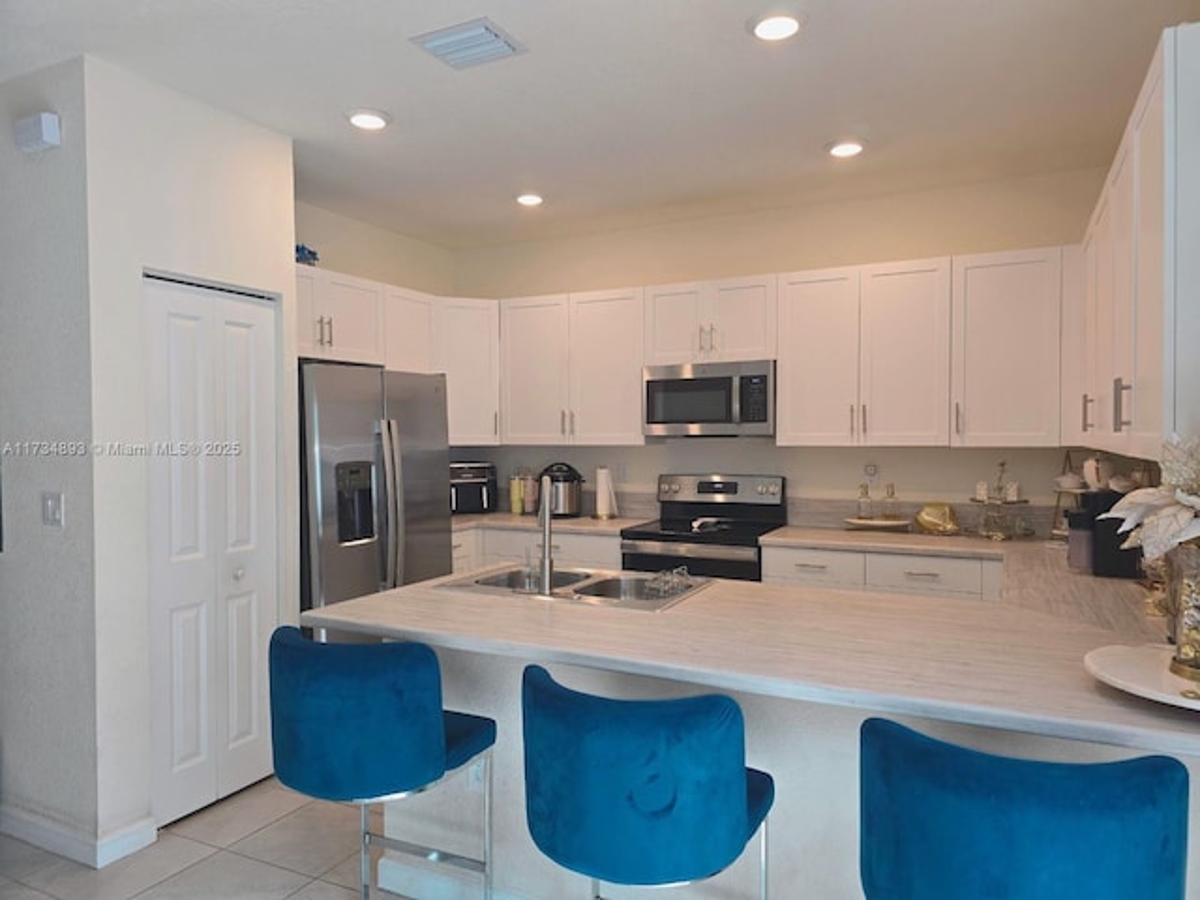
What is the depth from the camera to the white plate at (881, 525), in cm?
400.8
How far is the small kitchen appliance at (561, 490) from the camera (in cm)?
477.3
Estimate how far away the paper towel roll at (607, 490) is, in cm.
475.4
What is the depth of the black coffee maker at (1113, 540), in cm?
288.9
